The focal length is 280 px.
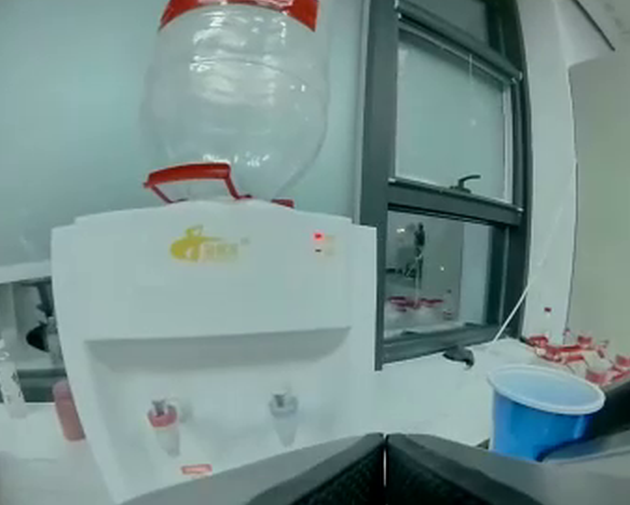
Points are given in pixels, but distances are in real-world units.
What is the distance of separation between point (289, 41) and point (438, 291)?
1.260 metres

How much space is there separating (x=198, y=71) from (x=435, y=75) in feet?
3.991

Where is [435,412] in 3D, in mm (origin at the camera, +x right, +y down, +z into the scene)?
(355, 491, 715)

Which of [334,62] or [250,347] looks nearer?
[250,347]

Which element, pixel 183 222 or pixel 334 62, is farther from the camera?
pixel 334 62

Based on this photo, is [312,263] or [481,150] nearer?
[312,263]

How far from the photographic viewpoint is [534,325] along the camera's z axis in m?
1.086

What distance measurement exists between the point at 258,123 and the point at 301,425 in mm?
327

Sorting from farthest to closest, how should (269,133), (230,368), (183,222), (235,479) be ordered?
1. (269,133)
2. (230,368)
3. (183,222)
4. (235,479)

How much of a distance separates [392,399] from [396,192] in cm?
72.0

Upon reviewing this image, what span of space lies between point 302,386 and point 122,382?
7.14 inches

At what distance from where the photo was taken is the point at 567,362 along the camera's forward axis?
0.602m

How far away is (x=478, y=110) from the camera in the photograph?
3.880 ft

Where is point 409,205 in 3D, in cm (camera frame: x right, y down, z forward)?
(34.9, -18.4, 102.6)

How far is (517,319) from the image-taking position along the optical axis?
1182 millimetres

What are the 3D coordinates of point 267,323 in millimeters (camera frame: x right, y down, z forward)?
(-41, 58, 234)

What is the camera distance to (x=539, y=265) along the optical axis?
109.3 centimetres

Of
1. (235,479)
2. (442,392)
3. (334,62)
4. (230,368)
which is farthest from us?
(334,62)

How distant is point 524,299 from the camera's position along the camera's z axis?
1.157 meters

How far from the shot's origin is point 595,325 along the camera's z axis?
79.0 cm

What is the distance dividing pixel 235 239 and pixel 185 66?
0.660 ft

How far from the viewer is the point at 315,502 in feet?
0.192

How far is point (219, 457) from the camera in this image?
10.12 inches
